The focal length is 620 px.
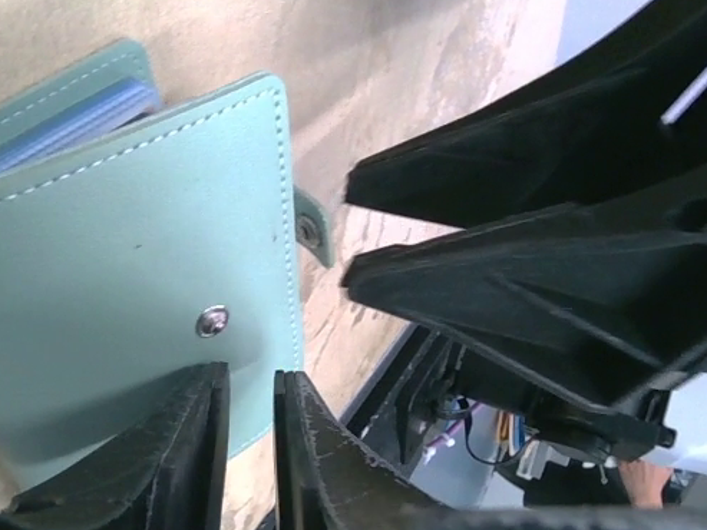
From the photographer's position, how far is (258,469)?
10.32 inches

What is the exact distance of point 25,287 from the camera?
104mm

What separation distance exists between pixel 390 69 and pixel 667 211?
0.528 feet

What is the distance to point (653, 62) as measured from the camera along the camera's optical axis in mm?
175

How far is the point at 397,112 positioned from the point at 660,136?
0.129 meters

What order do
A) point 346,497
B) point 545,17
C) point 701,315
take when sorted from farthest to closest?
point 545,17 → point 701,315 → point 346,497

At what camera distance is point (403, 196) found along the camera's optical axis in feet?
0.661

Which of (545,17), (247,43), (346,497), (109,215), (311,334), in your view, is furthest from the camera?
(545,17)

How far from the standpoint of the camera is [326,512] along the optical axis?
6.6cm

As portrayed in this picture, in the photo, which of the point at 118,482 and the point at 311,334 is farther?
the point at 311,334

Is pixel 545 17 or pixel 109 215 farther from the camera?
pixel 545 17

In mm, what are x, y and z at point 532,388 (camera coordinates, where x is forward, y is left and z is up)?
(461, -128, -90)

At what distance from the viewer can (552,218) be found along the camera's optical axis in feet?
0.503

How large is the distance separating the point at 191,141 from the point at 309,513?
0.073 m

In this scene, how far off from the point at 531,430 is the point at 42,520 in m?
0.434

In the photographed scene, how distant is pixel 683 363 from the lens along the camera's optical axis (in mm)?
162

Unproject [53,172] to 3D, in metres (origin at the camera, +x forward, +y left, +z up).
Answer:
(0.099, 0.050, 0.016)

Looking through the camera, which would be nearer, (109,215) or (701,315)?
(109,215)

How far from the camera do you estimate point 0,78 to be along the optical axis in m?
0.113

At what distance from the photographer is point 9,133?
0.115 metres

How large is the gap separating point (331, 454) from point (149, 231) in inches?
2.21

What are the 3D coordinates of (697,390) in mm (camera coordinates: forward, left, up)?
(418, -217, -80)

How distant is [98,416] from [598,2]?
0.607 m
